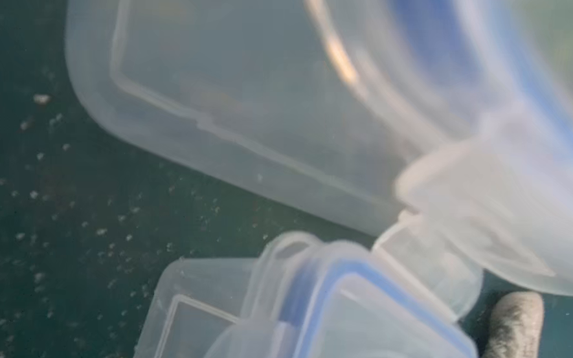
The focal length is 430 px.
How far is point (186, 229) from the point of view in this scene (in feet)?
0.37

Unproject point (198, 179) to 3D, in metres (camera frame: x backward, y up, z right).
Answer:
(-0.116, 0.000, -0.024)

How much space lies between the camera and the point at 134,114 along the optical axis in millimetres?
103

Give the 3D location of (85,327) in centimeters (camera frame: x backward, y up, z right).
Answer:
(-9.2, -3.2, -4.7)

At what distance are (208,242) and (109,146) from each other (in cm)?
3.6

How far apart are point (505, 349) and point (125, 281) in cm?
22.1

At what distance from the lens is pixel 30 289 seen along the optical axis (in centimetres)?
8.4

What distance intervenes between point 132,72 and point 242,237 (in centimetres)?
5.1

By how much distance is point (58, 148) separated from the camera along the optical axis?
91 mm

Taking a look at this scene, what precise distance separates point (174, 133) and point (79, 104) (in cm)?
2.4

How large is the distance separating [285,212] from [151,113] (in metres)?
0.05

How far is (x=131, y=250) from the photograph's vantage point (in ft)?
0.33

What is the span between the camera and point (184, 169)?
113 millimetres

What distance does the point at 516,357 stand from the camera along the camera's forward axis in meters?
0.24

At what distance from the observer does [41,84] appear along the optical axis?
89 mm

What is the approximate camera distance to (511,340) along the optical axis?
24.5 cm

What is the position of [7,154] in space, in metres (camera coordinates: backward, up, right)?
(-0.083, 0.005, -0.057)
